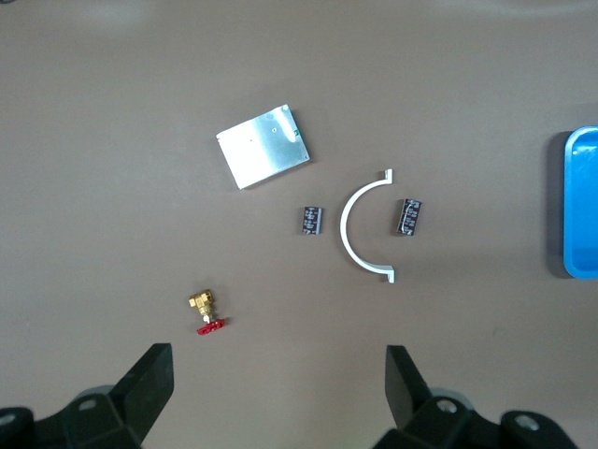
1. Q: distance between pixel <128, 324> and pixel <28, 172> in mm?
331 millimeters.
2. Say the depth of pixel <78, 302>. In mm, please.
678 millimeters.
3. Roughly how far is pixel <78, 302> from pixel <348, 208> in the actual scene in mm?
535 millimeters.
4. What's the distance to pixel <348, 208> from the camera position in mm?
630 millimeters.
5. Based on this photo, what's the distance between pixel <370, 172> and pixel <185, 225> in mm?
349 millimeters.
